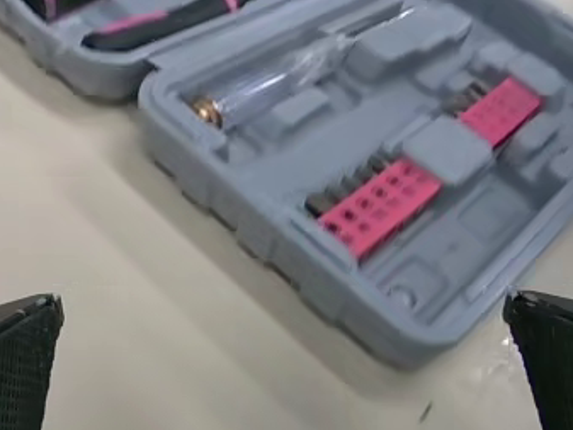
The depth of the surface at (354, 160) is twenty-two centimetres.
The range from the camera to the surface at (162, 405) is sixteen centimetres.
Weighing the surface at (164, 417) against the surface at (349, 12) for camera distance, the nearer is the surface at (164, 417).
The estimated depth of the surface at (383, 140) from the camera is twenty-four centimetres.
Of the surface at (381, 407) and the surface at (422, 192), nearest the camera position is the surface at (381, 407).
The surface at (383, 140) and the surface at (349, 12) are seven centimetres apart.
